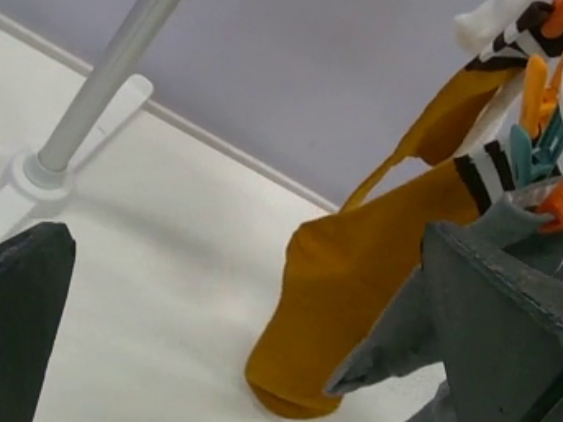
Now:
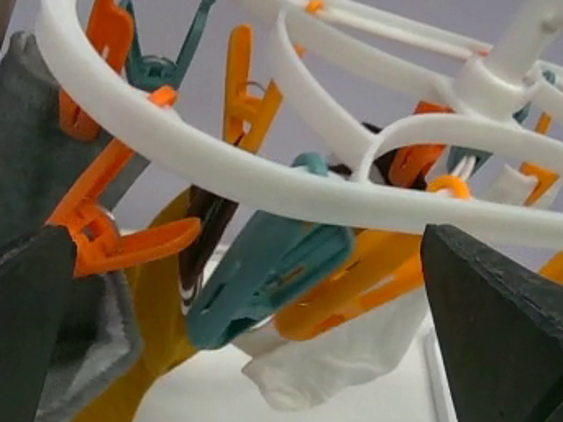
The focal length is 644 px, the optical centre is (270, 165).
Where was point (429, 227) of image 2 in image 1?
on the gripper
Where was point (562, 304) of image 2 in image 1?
on the gripper
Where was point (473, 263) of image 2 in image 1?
on the gripper
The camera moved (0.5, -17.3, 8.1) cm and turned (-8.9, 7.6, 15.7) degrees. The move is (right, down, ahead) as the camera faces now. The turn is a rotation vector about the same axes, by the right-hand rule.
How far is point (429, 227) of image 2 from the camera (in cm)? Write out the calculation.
Match in image 1: it moves with the camera, so can't triangulate
Estimated depth ≈ 14.6 cm
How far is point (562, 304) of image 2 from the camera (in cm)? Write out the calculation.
Match in image 1: it moves with the camera, so can't triangulate
Estimated depth ≈ 9.3 cm
